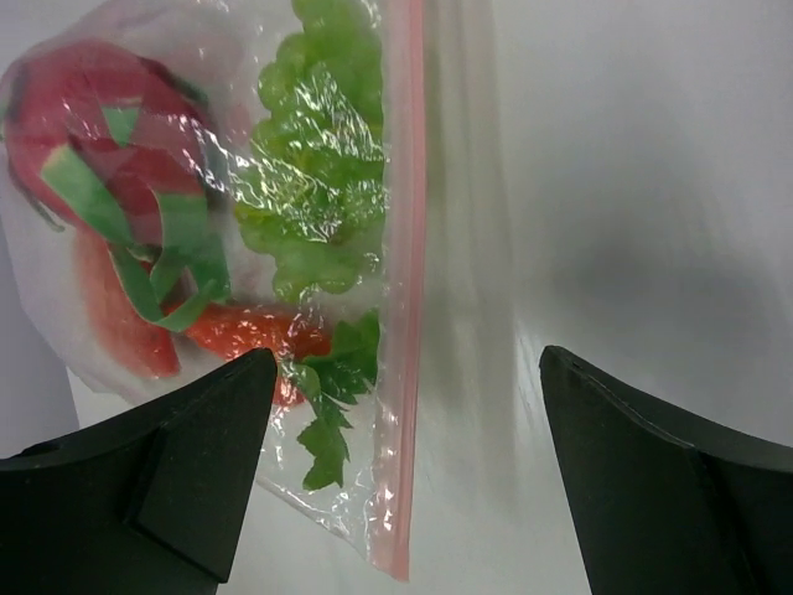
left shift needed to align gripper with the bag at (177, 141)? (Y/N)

Y

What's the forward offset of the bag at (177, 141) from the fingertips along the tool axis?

Around 5.6 inches to go.

